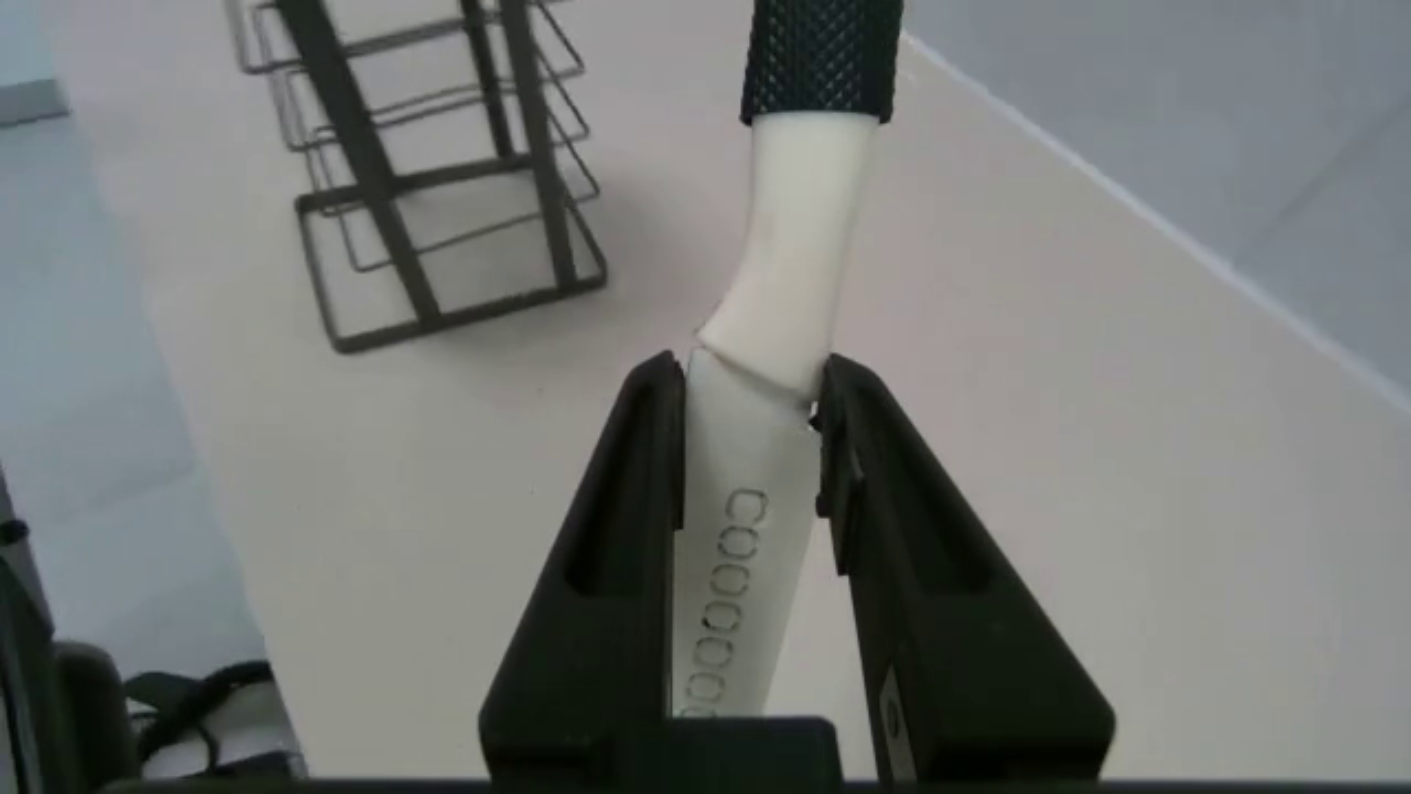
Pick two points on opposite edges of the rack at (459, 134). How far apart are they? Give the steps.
Actual size ≈ 15.9 cm
Edge pixels: (307, 172), (577, 105)
Size in pixels = √((577 - 307)² + (172 - 105)²) = 278 px
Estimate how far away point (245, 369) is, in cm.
33.3
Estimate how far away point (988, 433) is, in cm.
33.3
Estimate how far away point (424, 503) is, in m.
0.30
